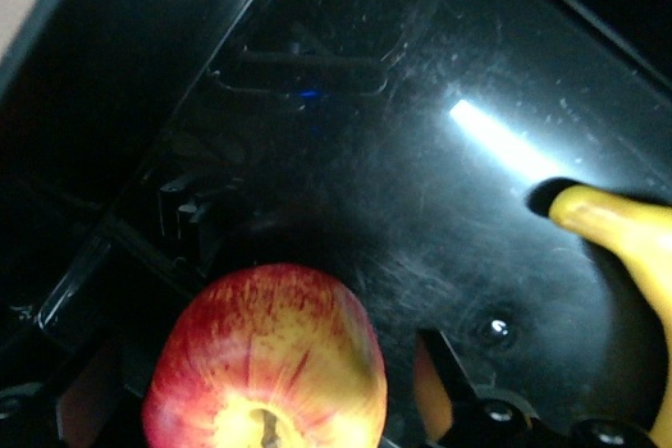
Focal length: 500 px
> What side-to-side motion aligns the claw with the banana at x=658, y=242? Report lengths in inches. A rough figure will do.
5 inches right
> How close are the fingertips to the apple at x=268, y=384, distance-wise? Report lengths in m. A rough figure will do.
approximately 0.04 meters
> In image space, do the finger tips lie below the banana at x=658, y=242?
yes
